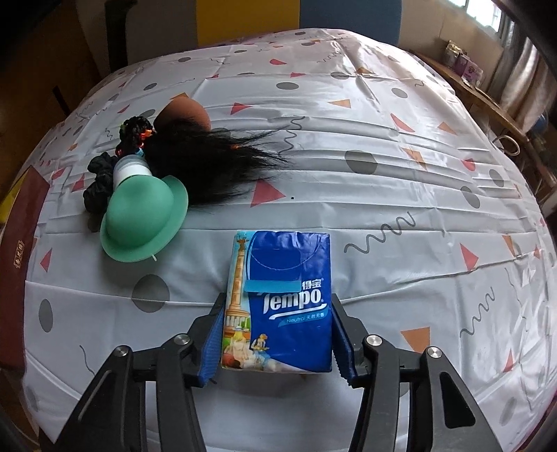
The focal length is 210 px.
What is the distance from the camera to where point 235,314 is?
9.8 cm

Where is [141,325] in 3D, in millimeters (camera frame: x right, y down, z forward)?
(-88, 54, 111)

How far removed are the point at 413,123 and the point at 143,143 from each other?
0.309 meters

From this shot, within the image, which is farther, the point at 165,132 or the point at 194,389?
the point at 165,132

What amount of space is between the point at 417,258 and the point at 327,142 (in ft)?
0.424

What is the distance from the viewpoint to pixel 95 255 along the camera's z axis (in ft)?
0.429

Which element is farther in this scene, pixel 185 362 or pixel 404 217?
pixel 404 217

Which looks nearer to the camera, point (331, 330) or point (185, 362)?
point (185, 362)

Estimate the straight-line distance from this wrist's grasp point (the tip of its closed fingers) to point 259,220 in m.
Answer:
0.056

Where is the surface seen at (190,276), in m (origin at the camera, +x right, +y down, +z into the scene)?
(-0.055, 0.022, 0.128)

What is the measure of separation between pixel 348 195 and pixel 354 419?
0.512ft

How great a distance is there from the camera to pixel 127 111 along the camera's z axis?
23.7cm

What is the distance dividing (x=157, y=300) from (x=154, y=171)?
3.79 inches

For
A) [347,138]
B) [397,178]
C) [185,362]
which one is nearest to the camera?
[185,362]

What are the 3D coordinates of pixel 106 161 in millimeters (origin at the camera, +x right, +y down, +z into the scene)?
(-147, -70, 130)

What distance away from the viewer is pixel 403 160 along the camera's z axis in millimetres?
176

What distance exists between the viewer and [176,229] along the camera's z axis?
0.124m

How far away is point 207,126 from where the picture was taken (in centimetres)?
16.9

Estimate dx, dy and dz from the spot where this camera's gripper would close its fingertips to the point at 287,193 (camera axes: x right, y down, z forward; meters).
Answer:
(0.006, -0.073, 0.027)

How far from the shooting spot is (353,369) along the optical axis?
0.068 metres

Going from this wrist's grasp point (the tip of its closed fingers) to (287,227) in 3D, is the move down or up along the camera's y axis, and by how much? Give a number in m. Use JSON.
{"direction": "up", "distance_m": 0.047}

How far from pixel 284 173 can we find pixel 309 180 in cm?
2.1

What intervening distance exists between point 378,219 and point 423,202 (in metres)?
0.057

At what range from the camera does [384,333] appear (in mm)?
112

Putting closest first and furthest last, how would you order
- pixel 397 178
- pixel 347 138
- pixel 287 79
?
pixel 397 178
pixel 347 138
pixel 287 79

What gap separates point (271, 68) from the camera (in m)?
0.274

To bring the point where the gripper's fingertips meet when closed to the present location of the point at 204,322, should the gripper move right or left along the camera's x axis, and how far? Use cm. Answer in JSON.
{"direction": "left", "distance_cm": 3.5}
